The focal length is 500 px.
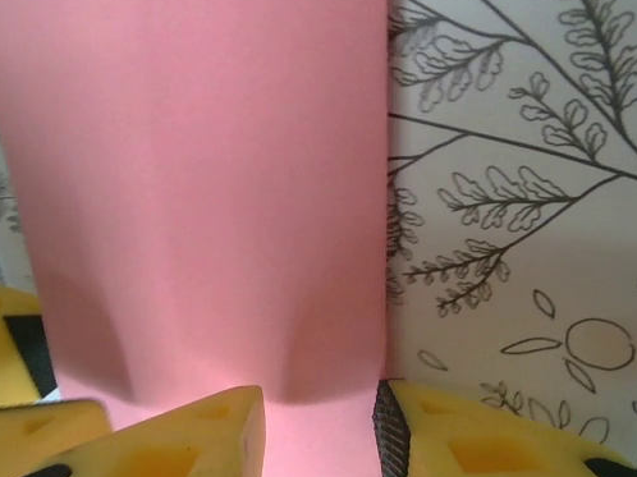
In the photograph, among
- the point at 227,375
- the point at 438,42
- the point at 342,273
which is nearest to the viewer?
the point at 438,42

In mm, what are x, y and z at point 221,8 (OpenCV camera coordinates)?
(-15, -37, 78)

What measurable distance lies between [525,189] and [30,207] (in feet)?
0.36

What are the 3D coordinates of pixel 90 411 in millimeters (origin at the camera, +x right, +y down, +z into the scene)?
(-50, 37, 109)

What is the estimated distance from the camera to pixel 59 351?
13.8cm

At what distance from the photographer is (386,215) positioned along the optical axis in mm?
84

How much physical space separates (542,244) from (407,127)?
0.03m

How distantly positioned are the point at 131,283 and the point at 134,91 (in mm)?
44

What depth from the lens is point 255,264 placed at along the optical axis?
0.10 meters

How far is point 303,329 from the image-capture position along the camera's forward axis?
0.317 ft

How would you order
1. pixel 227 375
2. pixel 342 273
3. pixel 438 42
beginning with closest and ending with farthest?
pixel 438 42 → pixel 342 273 → pixel 227 375

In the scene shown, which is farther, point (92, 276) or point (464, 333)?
point (92, 276)

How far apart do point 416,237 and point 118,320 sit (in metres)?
0.08

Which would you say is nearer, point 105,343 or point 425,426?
point 425,426

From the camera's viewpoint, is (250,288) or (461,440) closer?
(461,440)

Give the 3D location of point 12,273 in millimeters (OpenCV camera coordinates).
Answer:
(-104, 12, 169)

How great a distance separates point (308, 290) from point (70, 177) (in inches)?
2.36

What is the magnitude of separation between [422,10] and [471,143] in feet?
0.07

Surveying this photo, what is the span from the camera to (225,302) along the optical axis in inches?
4.04

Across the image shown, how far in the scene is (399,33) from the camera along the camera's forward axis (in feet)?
0.23

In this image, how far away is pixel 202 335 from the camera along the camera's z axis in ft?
0.36

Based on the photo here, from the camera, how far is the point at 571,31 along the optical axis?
6.0 centimetres

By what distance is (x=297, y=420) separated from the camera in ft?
0.35
